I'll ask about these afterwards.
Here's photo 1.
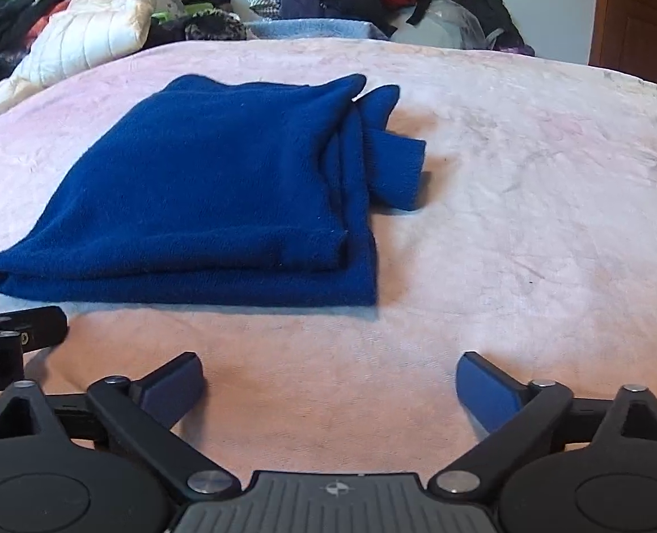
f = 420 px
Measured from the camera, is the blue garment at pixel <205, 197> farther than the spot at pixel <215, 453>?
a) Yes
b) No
a
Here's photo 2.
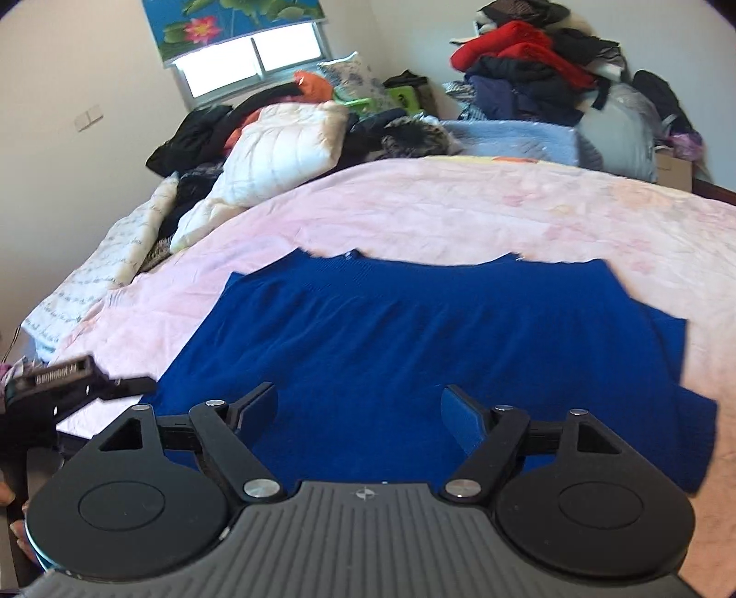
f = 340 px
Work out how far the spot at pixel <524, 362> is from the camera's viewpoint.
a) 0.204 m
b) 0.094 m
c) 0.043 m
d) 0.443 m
a
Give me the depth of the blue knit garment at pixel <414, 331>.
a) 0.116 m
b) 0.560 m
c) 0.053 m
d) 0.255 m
d
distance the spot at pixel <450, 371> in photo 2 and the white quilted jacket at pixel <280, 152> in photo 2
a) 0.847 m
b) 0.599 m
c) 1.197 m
b
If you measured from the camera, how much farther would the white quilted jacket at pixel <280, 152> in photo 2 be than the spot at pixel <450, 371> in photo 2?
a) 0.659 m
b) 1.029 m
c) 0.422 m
c
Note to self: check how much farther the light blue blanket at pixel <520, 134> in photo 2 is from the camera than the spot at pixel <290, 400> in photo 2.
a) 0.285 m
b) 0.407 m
b
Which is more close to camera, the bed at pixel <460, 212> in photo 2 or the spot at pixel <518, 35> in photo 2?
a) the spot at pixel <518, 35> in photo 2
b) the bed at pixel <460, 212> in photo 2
b
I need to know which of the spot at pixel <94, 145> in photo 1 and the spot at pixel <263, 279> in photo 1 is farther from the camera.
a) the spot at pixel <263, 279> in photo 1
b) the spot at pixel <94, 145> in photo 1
b
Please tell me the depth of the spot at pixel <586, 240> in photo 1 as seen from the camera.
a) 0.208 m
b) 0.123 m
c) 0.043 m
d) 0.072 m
a
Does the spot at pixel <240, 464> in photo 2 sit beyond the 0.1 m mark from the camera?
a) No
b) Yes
a
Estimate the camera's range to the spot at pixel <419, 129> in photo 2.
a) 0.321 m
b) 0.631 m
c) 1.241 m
b
